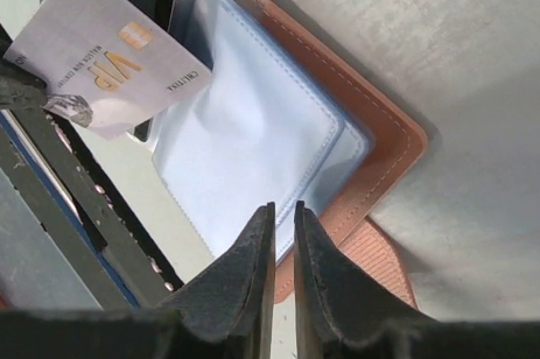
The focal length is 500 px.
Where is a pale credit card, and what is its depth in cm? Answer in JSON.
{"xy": [118, 70], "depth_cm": 17.6}
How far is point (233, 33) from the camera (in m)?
0.145
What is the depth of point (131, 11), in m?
0.154
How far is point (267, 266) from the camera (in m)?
0.099
